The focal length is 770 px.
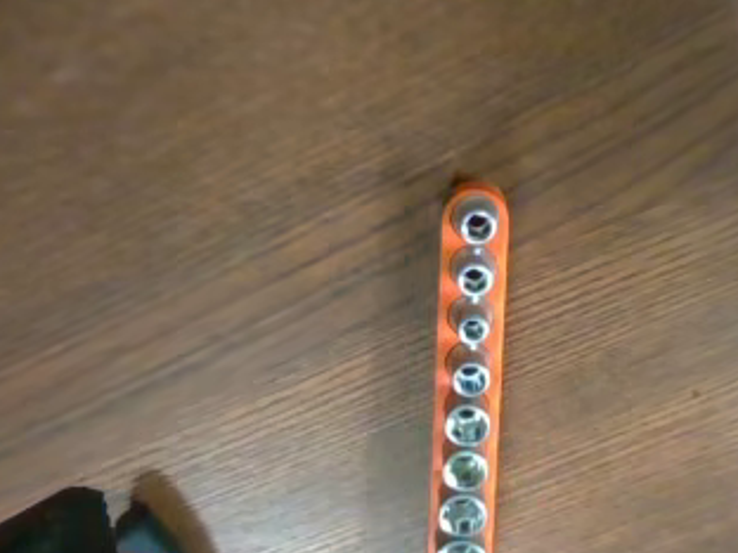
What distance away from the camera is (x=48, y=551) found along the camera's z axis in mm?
88

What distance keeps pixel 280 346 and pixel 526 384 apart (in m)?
0.067

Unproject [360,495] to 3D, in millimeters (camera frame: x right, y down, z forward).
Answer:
(-1, 62, 222)

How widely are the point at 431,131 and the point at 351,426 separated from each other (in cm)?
8.4

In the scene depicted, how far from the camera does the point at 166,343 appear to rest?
0.705ft

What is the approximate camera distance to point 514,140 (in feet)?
0.613

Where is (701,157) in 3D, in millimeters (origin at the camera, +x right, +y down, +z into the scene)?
(83, -30, 182)

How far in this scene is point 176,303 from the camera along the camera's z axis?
211 mm

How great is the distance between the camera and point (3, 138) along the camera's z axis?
0.204 metres

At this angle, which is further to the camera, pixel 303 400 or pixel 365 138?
pixel 303 400

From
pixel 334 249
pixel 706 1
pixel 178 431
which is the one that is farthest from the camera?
pixel 178 431

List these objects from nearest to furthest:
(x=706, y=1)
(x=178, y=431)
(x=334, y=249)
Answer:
1. (x=706, y=1)
2. (x=334, y=249)
3. (x=178, y=431)

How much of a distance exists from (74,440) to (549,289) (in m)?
0.138

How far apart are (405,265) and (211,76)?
0.066 metres

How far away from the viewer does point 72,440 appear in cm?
22.7

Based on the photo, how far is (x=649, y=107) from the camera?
18.0 cm

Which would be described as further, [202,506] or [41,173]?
[202,506]

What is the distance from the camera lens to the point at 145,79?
0.195 metres

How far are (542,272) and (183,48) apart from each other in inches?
4.11

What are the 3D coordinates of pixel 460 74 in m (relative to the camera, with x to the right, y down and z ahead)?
(0.022, -0.049, 0.184)

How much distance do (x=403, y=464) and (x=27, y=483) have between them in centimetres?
10.6

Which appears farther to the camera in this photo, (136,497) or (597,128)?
(136,497)

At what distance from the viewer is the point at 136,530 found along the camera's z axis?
0.746ft
